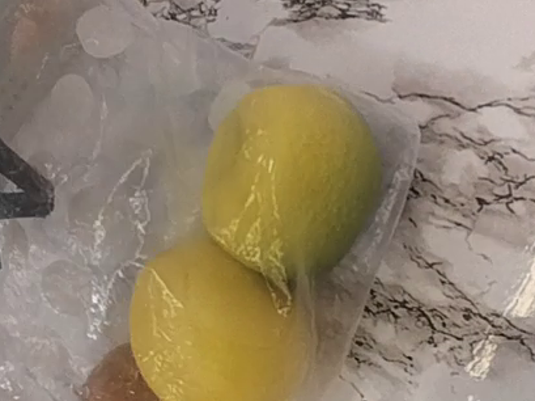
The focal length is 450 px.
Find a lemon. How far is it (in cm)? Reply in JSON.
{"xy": [217, 337], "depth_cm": 14.5}
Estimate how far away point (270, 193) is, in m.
0.143
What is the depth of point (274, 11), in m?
0.255
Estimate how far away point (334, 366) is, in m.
0.175
